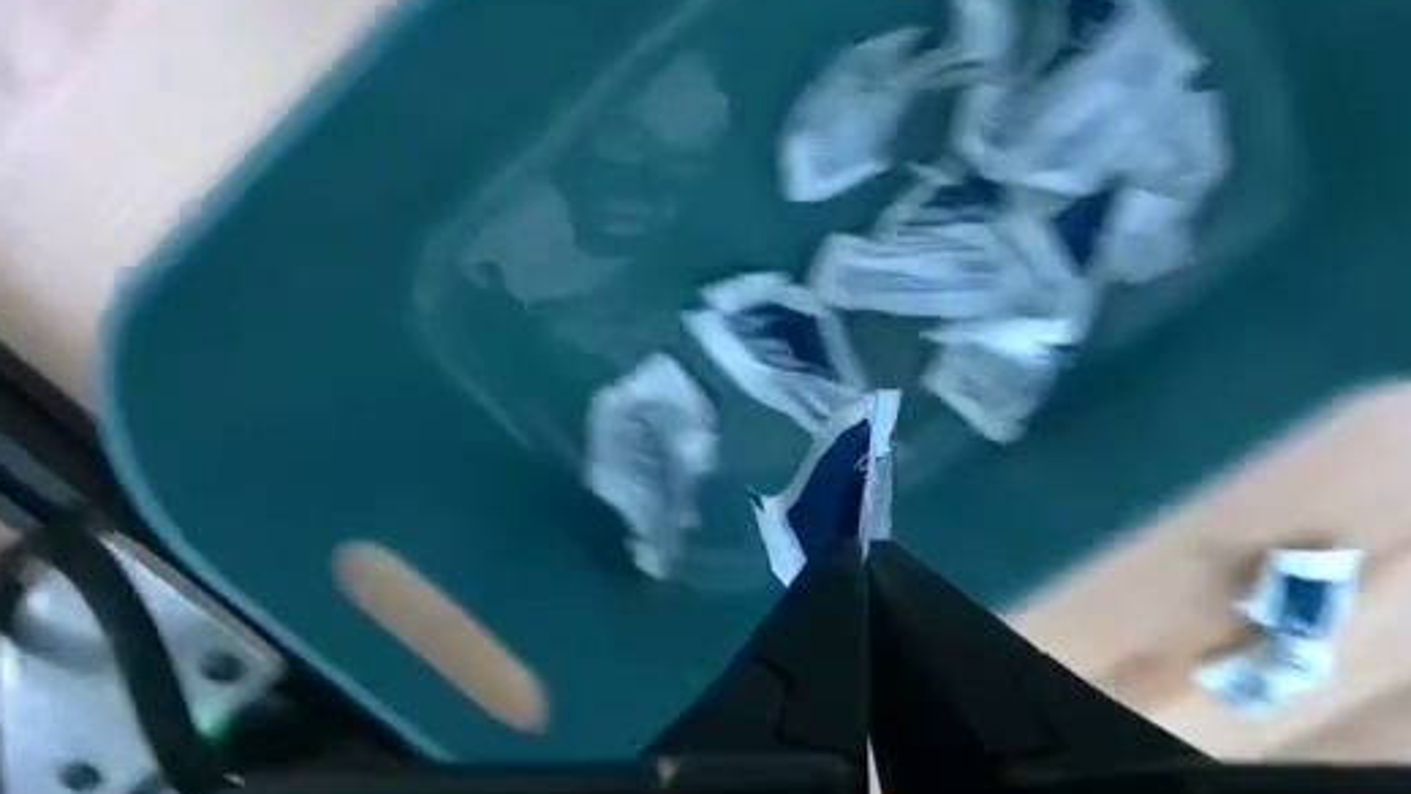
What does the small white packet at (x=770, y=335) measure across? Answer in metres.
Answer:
0.026
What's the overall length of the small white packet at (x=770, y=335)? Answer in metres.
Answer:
0.038
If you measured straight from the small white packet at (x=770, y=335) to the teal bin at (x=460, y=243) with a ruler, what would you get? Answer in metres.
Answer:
0.069
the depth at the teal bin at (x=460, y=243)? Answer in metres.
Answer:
0.186
